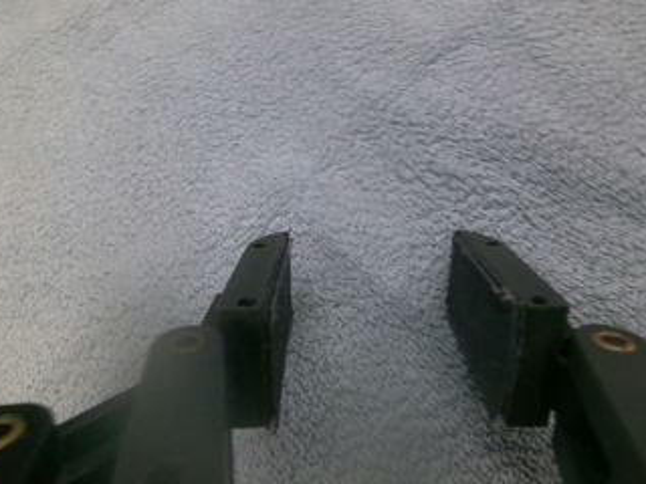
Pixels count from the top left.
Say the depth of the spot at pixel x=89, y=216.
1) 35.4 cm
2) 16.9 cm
2) 16.9 cm
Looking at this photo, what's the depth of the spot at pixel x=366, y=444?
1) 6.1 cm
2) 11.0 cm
2) 11.0 cm
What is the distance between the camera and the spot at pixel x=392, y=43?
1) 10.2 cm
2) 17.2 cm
2) 17.2 cm
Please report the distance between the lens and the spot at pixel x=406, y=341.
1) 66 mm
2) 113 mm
2) 113 mm
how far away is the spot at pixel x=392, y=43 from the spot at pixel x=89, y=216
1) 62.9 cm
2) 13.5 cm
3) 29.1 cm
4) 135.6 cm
2) 13.5 cm
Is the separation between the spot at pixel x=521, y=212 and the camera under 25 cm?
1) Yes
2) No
1) Yes
